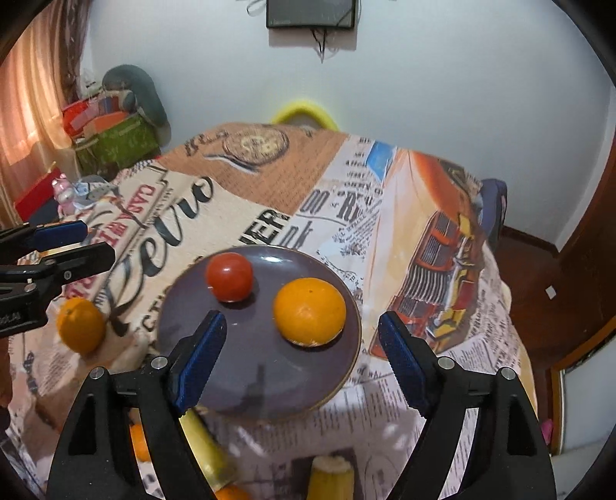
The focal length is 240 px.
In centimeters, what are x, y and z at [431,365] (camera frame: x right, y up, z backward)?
(4.4, -3.7, -6.5)

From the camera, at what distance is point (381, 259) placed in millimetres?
273

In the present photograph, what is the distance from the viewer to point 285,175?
394 millimetres

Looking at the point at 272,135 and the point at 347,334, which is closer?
the point at 347,334

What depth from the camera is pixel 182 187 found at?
35.7 centimetres

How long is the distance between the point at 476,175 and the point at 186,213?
1.419 m

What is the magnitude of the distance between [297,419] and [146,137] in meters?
1.649

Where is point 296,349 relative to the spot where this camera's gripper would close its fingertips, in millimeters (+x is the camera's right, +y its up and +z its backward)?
(-5, -49, -75)

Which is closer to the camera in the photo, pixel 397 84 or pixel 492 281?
pixel 492 281

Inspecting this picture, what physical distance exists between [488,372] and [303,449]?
0.660 feet

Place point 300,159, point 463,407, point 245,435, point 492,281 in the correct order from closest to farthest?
point 463,407 → point 245,435 → point 492,281 → point 300,159

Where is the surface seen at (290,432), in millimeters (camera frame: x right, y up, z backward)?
(-9, -145, -154)

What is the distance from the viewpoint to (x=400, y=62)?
2.456 feet

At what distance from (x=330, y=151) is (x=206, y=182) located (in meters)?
0.244

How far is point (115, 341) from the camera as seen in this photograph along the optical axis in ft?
0.623

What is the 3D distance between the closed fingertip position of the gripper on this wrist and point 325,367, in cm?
8.6

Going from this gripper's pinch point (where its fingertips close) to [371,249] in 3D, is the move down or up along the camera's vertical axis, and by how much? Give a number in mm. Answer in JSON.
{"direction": "up", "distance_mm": 42}

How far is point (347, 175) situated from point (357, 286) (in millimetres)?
218

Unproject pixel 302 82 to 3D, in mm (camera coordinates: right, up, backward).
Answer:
(6, 836, -936)

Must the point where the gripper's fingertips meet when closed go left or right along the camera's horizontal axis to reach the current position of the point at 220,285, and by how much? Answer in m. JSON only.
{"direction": "left", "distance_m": 0.074}

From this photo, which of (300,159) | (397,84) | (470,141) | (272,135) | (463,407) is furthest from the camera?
(470,141)

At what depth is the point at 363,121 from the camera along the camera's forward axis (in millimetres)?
1021

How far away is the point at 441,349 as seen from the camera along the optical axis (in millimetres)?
197

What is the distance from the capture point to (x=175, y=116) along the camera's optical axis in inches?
45.17

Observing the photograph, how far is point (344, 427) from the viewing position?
0.158m

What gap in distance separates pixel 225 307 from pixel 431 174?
0.401m

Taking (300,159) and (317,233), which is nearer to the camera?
(317,233)
